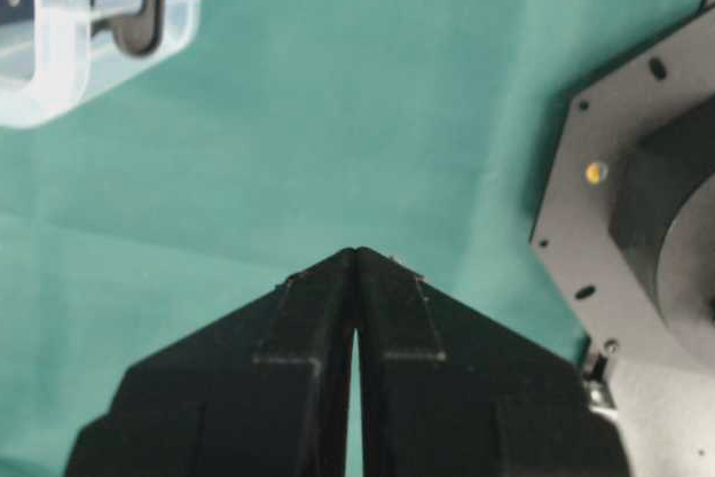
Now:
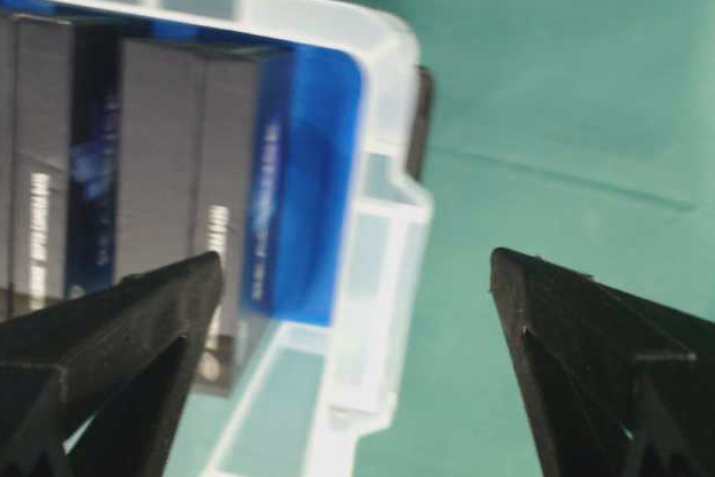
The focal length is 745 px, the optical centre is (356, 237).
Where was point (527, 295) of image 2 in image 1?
on the gripper
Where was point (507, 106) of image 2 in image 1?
out of view
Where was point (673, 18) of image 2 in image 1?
out of view
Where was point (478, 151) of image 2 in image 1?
out of view
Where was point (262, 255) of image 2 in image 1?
out of view
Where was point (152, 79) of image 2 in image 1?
out of view
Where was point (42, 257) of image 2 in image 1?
out of view
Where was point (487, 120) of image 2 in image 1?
out of view
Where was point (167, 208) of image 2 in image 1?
out of view
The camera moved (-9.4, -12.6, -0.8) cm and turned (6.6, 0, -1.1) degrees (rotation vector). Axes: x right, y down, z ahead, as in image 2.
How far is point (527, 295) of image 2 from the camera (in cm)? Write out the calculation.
Match in image 1: it moves with the camera, so can't triangulate
Depth ≈ 13.5 cm
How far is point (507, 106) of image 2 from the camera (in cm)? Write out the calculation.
Match in image 1: out of view, so can't triangulate
Depth ≈ 38.2 cm
